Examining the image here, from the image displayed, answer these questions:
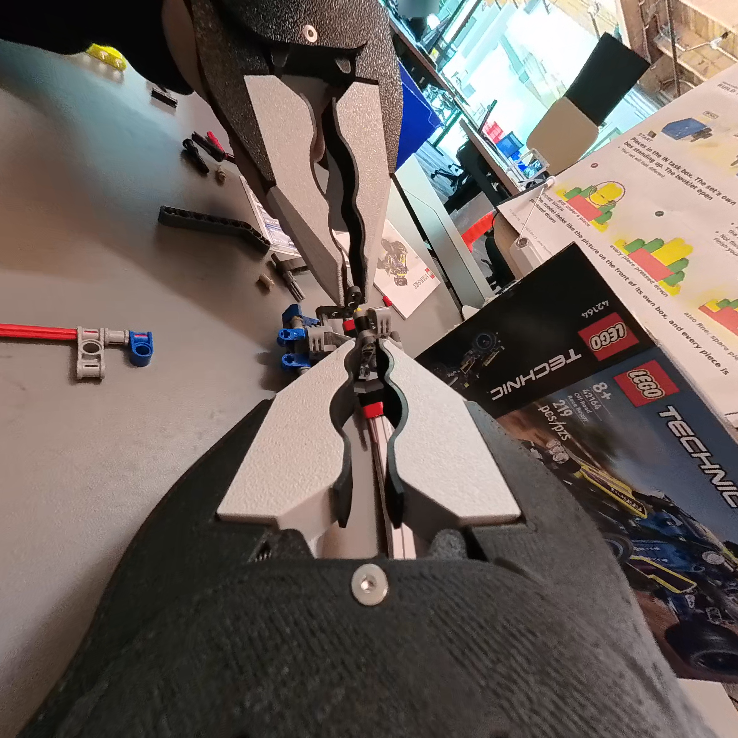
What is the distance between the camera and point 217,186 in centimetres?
22.8

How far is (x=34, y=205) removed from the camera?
0.462 feet

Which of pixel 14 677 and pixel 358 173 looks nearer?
pixel 14 677

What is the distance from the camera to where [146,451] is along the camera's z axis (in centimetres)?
12.1

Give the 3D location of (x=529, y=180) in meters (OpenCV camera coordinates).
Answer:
(0.915, -1.074, 1.760)

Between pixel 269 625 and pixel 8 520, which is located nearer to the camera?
pixel 269 625

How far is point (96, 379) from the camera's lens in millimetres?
123

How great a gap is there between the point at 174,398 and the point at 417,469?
117 millimetres

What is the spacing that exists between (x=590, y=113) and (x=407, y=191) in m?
1.60

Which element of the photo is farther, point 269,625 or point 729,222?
point 729,222

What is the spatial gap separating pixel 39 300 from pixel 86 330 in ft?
0.07

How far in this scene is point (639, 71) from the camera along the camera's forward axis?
1259 mm

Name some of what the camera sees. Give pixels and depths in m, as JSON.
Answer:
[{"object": "box", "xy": [579, 399], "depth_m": 0.184}, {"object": "long black beam", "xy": [211, 227], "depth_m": 0.196}, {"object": "assembly", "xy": [319, 335], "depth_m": 0.160}]

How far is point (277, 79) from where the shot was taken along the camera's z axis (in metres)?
0.13

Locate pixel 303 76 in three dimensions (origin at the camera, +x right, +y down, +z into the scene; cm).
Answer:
(-3.1, -13.9, 14.7)

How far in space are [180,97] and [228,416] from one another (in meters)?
0.28

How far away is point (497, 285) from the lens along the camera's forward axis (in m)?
2.41

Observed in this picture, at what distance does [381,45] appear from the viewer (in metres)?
0.15
